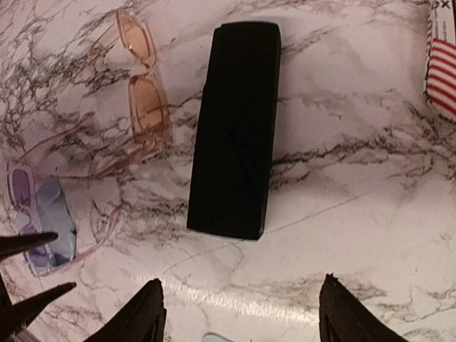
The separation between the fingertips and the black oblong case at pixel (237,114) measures 12.6 centimetres.
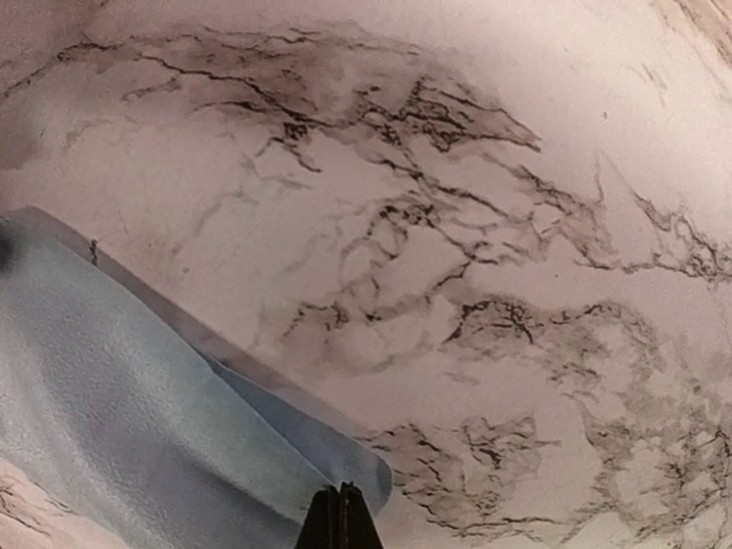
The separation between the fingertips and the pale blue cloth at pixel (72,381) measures 7.4 centimetres.
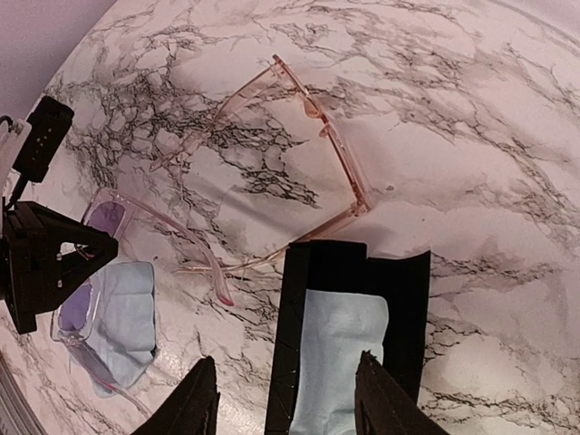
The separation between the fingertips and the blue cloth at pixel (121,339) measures 21.4 centimetres.
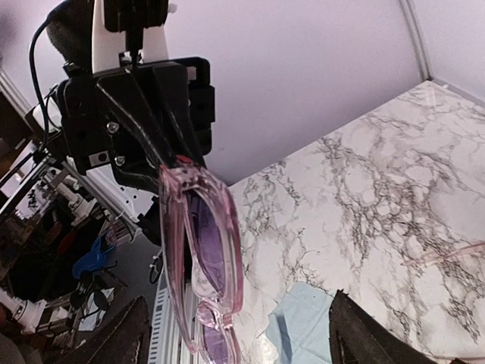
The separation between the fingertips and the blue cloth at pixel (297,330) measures 28.6 centimetres.
